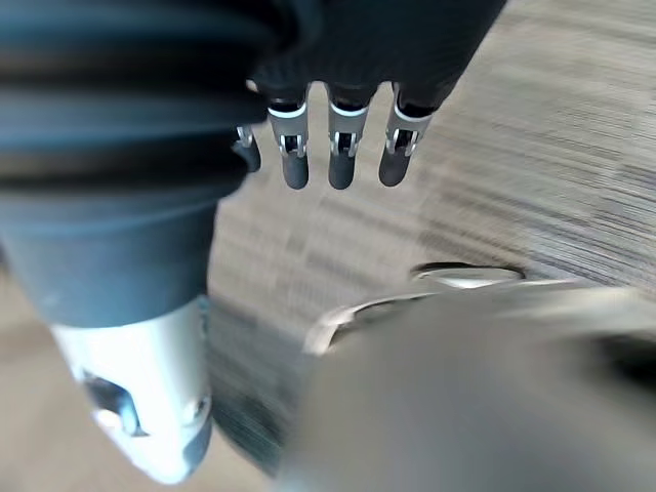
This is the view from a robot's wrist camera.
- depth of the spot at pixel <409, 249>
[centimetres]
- ~65.7 cm
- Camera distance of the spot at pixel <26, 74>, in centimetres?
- ~4.0 cm
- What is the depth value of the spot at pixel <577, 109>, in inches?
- ~21.1 in
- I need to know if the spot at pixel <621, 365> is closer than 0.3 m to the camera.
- yes
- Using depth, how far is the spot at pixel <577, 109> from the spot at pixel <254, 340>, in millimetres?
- ~873 mm
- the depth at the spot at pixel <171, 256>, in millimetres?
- ~66 mm
